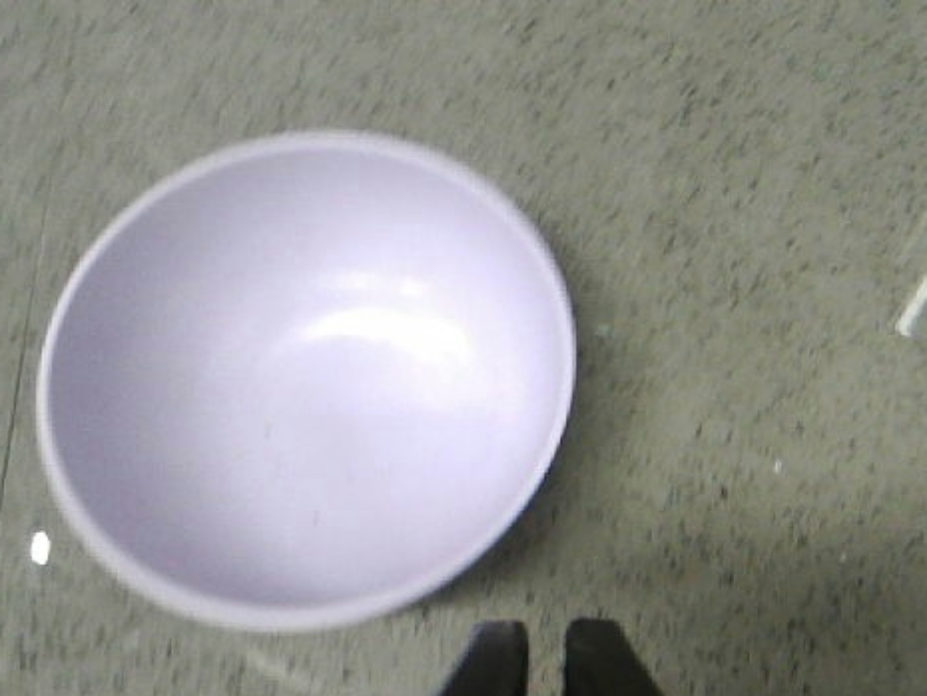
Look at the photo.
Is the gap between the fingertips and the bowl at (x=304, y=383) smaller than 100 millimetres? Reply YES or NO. NO.
